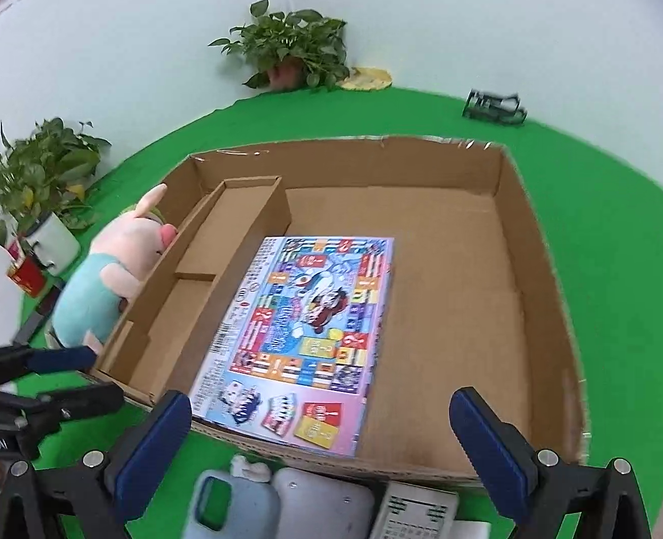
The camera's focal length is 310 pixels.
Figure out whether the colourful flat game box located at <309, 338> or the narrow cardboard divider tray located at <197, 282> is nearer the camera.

the colourful flat game box

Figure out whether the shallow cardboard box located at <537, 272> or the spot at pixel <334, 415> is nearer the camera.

the spot at pixel <334, 415>

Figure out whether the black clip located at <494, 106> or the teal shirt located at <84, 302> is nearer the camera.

the teal shirt

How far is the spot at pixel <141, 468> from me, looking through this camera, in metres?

0.058m

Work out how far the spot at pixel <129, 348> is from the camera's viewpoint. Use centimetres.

23.0cm

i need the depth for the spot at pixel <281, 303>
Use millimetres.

265mm

